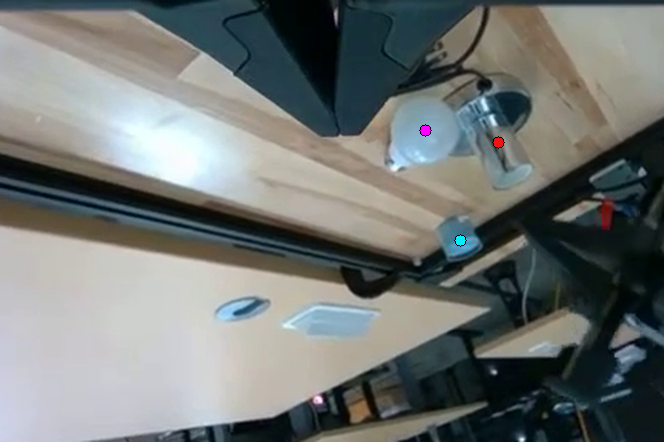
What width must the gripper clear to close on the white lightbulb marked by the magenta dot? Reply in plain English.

Just about 58 mm.

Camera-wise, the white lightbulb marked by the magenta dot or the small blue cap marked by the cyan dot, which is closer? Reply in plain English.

The white lightbulb, it seems.

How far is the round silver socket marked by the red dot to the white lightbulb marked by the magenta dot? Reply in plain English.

74 mm or so.

